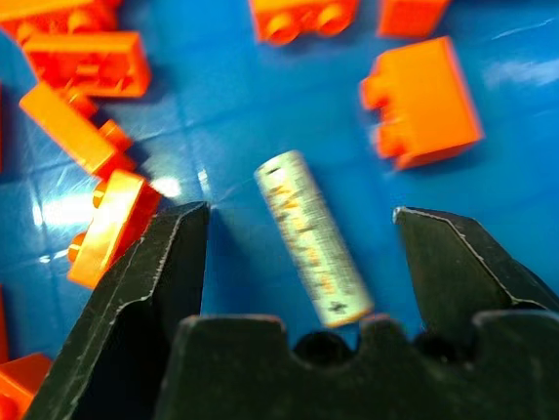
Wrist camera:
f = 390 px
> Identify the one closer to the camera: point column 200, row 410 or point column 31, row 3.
Closer: point column 200, row 410
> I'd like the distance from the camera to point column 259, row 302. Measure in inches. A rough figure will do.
Roughly 4 inches.
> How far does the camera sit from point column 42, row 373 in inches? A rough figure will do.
About 4 inches.
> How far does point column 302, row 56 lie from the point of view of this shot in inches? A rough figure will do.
Roughly 5 inches from the viewpoint.
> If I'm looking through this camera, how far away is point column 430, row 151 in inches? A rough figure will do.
Maybe 4 inches.
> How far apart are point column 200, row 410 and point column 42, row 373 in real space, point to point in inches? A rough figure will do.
Around 3 inches, point to point.
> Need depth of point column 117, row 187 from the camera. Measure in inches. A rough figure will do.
Estimated at 4 inches.
